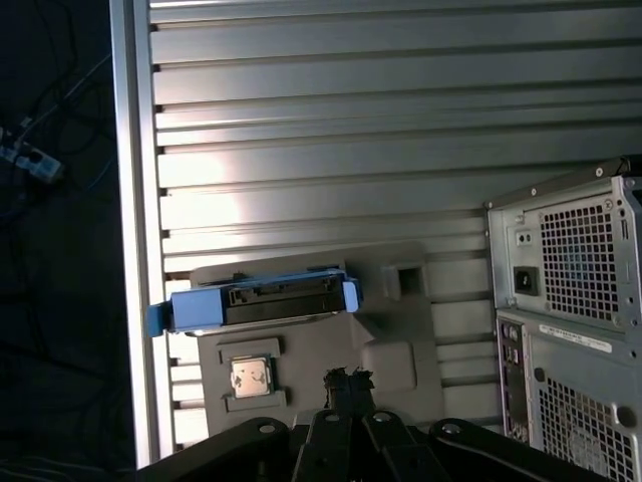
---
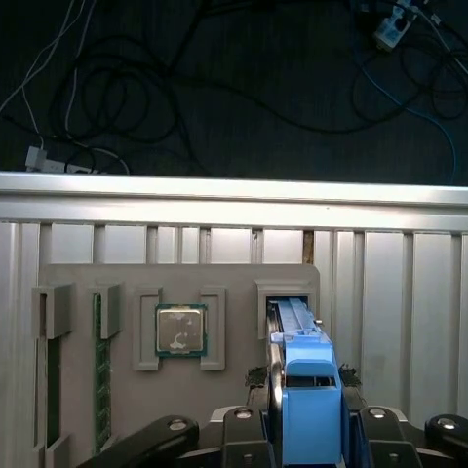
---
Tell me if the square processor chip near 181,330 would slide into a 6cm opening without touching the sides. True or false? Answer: true
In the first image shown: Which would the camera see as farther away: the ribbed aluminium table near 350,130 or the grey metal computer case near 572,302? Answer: the ribbed aluminium table
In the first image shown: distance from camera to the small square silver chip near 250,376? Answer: 34.7cm
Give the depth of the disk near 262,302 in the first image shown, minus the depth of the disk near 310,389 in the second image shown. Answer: 8.3cm
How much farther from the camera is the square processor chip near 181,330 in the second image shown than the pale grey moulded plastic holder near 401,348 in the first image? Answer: 4.3cm
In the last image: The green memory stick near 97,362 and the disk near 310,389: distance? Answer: 18.5cm
